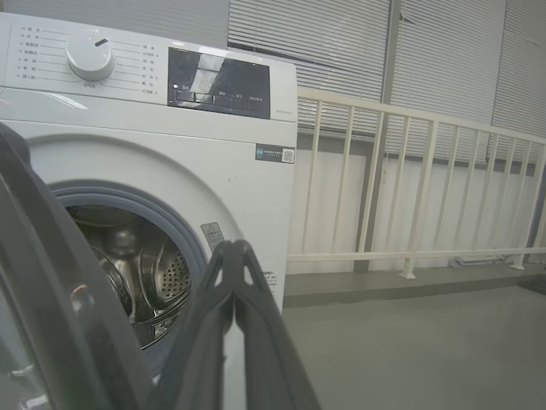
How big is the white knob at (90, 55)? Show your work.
Real size ~ 5.2 cm
Opposite edges: (84, 34), (97, 80)
Size in pixels = sqrt((97 - 84)**2 + (80 - 34)**2) = 48 px
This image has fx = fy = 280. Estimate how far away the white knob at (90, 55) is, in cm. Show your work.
Depth = focal length * real size / size in pixels = 280 * 5.2 / 48 = 30.3 cm
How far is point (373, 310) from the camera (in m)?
1.297
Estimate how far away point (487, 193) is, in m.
1.485
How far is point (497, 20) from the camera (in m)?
1.281
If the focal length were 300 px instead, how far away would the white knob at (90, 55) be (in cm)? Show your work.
Depth = focal length * real size / size in pixels = 300 * 5.2 / 48 = 32.5 cm
